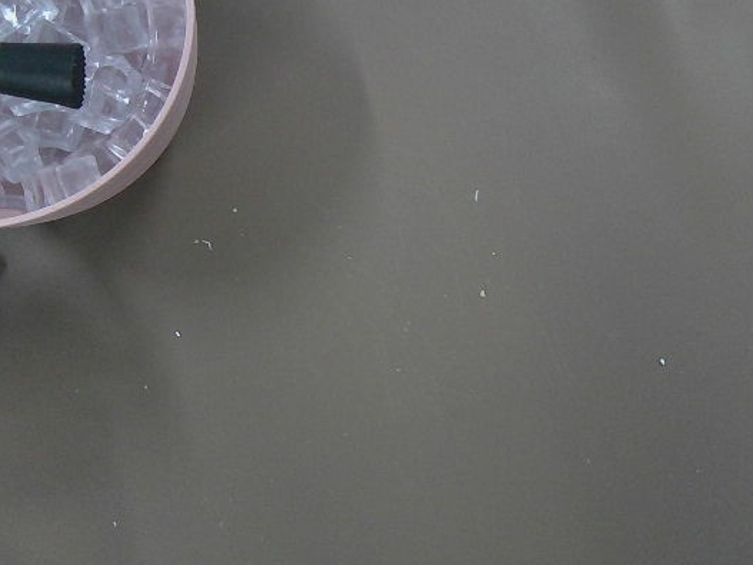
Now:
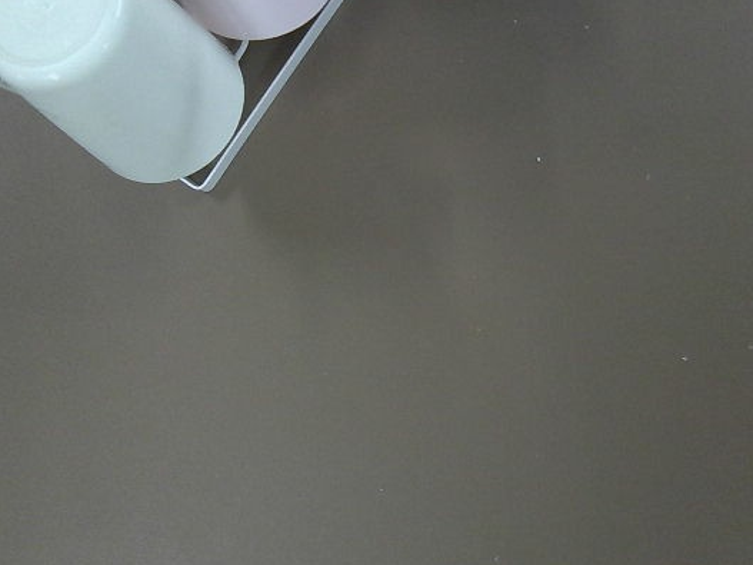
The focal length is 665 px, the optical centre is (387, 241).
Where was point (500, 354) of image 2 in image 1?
out of view
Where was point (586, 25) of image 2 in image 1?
[146, 384]
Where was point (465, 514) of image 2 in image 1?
out of view
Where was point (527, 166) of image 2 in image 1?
[105, 531]
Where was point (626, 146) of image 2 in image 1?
[197, 496]
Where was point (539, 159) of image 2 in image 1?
[116, 522]
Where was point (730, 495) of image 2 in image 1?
out of view
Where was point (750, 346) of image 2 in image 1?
out of view
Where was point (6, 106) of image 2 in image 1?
out of view
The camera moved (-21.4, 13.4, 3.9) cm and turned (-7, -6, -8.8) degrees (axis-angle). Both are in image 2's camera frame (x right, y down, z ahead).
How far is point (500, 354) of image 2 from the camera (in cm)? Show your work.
In image 1: out of view, so can't triangulate
Depth ≈ 36.5 cm
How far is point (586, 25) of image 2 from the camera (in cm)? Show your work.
In image 1: (146, 384)
Lens distortion: small
Without the rotation = (146, 384) rotated by (7, 6, 8.8) degrees = (213, 267)
Parallax in x = 213 − 586 = -373 px
Pixels from centre = 213 − 387 = -174 px
Depth = (focal length × move right − pixels from centre × move ahead) ÷ parallax = (665 × (-21.4) − (-174) × 3.9) ÷ (-373) = (-14231 − (-678.6)) ÷ (-373) = -13552.4 ÷ (-373) = 36.3 cm
